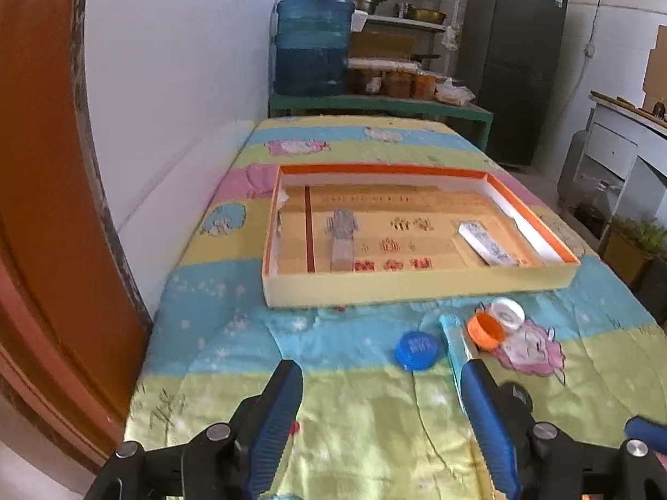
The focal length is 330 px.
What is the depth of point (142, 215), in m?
0.216
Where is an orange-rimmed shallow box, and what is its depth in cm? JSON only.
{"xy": [385, 229], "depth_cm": 34.5}
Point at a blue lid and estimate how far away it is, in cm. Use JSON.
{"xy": [418, 349], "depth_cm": 22.1}
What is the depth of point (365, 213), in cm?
36.6
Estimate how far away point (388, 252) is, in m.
0.321
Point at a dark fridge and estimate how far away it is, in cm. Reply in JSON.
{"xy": [515, 14], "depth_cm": 147.0}
